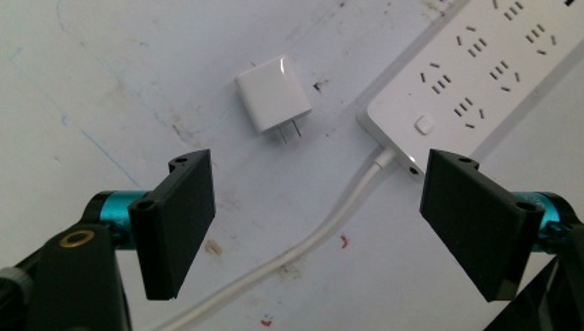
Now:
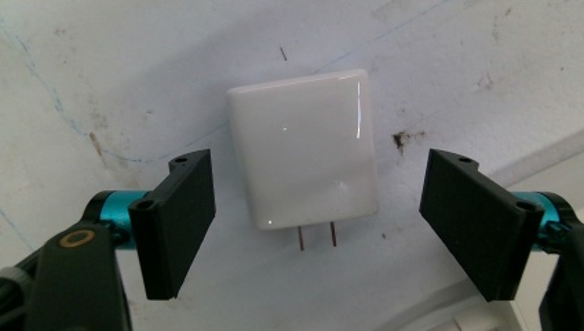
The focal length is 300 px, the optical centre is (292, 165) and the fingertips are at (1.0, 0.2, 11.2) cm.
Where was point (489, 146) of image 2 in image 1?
[358, 77]
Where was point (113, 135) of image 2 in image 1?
[184, 123]
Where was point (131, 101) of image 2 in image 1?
[190, 104]
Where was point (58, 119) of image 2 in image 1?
[156, 122]
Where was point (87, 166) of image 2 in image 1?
[173, 142]
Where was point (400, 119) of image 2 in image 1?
[313, 77]
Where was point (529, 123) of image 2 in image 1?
[371, 63]
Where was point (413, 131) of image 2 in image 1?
[321, 81]
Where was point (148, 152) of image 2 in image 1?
[202, 126]
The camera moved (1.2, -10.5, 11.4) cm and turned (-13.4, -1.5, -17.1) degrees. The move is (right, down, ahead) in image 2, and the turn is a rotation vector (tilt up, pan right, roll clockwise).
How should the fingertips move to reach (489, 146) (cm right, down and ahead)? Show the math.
In image 1: (358, 77)
Lens distortion: small
With the camera's turn undone = (358, 77) rotated by (13.4, 1.5, 17.1) degrees = (409, 22)
Parallax in y = 22 − 146 = -124 px
Pixels from centre = 22 − 165 = -143 px
Depth = (focal length × move down − pixels from centre × move ahead) / parallax = (300 × (-10.5) − (-143) × 11.4) / (-124) = (-3150 − (-1630.2)) / (-124) = -1519.8 / (-124) = 12.3 cm
Right of the camera = (x − centre x) × depth / focal length = (489 − 292) × 12.3 / 300 = 8.1 cm
Down from the camera = (y − centre y) × depth / focal length = (146 − 165) × 12.3 / 300 = -0.8 cm
From the fingertips = (right, down, depth) − fingertips = (8.1, -0.8, 12.3) − (1.0, 0.2, 11.2) = (7.1, -1.0, 1.1) cm
Would the fingertips close on that exact spot? no
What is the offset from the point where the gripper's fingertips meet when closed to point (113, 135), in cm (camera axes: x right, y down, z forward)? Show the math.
In image 1: (184, 123)
Lens distortion: small
With the camera's turn undone = (184, 123) rotated by (13.4, 1.5, 17.1) degrees = (214, 18)
Parallax in y = 18 − 135 = -117 px
Pixels from centre = 18 − 165 = -147 px
Depth = (focal length × move down − pixels from centre × move ahead) / parallax = (300 × (-10.5) − (-147) × 11.4) / (-117) = (-3150 − (-1675.8)) / (-117) = -1474.2 / (-117) = 12.6 cm
Right of the camera = (x − centre x) × depth / focal length = (113 − 292) × 12.6 / 300 = -7.5 cm
Down from the camera = (y − centre y) × depth / focal length = (135 − 165) × 12.6 / 300 = -1.3 cm
From the fingertips = (right, down, depth) − fingertips = (-7.5, -1.3, 12.6) − (1.0, 0.2, 11.2) = (-8.5, -1.5, 1.4) cm
Would the fingertips close on that exact spot? no
